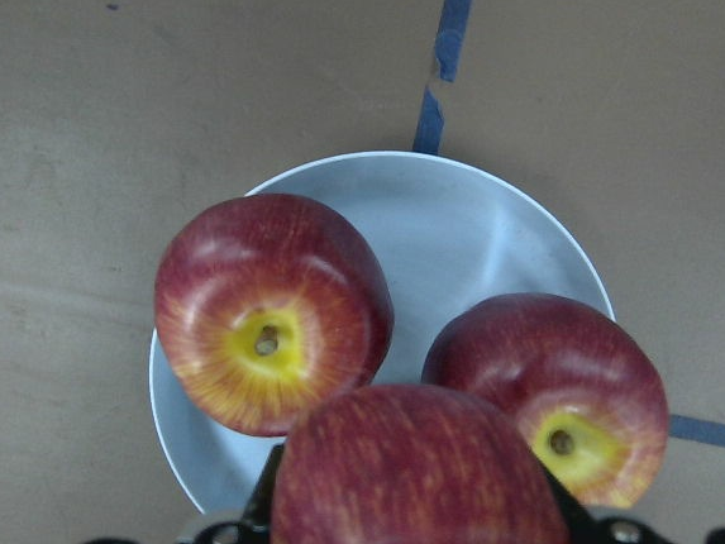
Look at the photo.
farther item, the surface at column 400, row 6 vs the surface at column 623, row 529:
The surface at column 400, row 6
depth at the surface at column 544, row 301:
7.7 in
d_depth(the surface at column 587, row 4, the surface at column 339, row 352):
1.6 in
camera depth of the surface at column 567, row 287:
8.9 in
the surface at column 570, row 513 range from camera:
4.6 in
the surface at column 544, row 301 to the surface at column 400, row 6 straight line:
4.7 in
